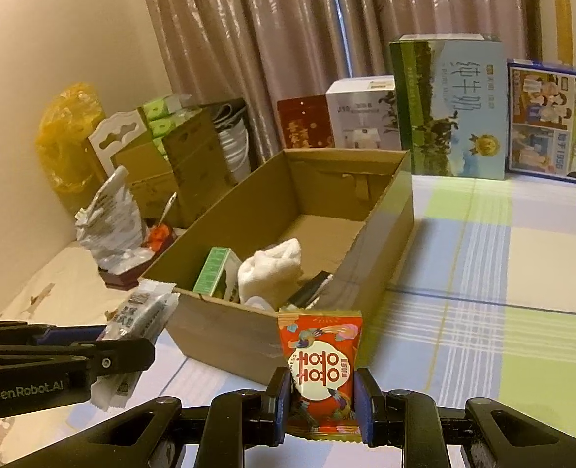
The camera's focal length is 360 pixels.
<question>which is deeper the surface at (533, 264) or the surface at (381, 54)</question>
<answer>the surface at (381, 54)</answer>
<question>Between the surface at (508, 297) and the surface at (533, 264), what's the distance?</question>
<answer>0.08 metres</answer>
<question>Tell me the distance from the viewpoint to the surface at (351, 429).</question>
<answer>0.12 metres</answer>
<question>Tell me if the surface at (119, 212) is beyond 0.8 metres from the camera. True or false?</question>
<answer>true</answer>
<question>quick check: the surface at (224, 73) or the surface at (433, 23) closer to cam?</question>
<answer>the surface at (433, 23)</answer>
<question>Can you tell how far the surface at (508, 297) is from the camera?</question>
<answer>0.40 metres</answer>
